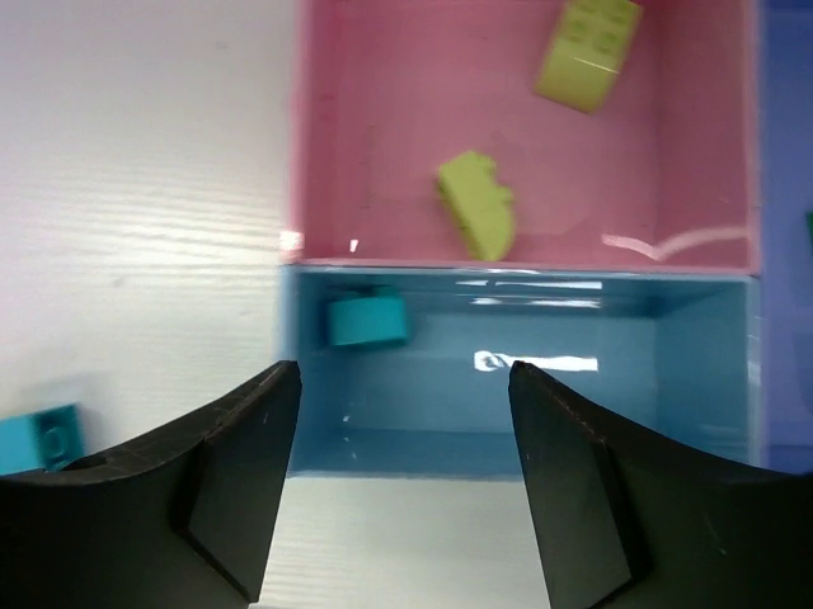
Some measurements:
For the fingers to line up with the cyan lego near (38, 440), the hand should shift 15.9 cm to the left.
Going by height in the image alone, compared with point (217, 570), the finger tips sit higher.
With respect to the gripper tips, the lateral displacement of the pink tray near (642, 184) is 11.5 cm to the right.
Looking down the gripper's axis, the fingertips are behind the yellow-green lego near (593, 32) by 15.9 cm.
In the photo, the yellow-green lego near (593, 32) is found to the right of the gripper.
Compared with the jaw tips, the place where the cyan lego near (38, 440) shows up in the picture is lower.
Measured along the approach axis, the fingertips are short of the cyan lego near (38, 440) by 1.3 cm.
